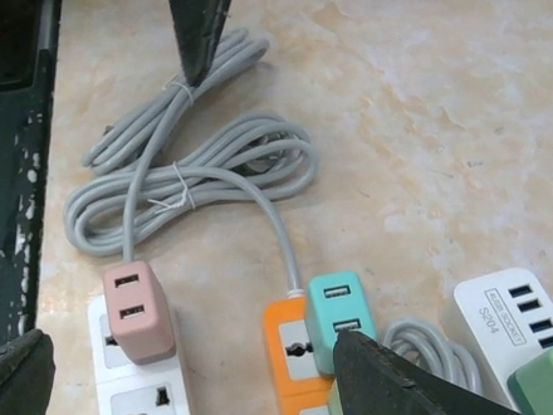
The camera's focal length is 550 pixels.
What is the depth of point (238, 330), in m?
0.34
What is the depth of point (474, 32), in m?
0.44
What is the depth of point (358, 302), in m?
0.26
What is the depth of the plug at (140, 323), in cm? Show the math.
Physical size ≈ 5.4 cm
Opposite edges: (128, 263), (148, 362)
Size in the image = √((148 - 128)² + (362 - 263)²) = 101 px
Depth = focal length × physical size / size in the image = 550 × 5.4 / 101 = 29.4 cm
